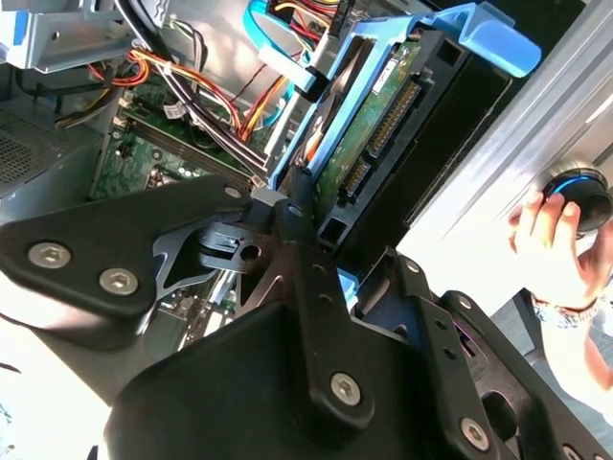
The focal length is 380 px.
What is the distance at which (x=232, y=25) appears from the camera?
1.140 feet

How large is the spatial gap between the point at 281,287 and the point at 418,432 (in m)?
0.042

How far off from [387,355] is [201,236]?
0.186ft

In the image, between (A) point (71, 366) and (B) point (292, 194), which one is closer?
(A) point (71, 366)

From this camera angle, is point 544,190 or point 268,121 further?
point 544,190

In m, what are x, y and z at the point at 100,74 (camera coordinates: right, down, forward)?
(-0.176, -0.131, 0.320)

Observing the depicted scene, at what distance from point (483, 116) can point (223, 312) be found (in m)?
0.449

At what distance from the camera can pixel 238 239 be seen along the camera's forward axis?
0.108 metres

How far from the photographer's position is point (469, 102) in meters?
0.103

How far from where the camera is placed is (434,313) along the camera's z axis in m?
0.097

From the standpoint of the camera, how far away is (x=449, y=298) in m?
0.118

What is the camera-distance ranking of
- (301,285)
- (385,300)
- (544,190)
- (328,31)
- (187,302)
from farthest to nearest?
(187,302)
(544,190)
(328,31)
(385,300)
(301,285)

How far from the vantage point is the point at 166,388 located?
0.058m

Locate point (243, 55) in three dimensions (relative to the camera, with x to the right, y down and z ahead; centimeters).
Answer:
(-5.9, -16.5, 36.0)

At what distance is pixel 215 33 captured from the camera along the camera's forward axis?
35.1cm

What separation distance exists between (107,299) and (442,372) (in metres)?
0.066

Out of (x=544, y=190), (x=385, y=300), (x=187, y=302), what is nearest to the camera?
(x=385, y=300)

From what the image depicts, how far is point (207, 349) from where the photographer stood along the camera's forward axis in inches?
2.65

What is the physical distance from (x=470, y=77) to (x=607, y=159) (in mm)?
396

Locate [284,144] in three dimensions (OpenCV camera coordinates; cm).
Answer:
(-1.4, -5.5, 25.0)

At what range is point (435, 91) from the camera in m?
0.103

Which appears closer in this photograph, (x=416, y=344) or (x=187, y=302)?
(x=416, y=344)

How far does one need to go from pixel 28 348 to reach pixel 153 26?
0.262m
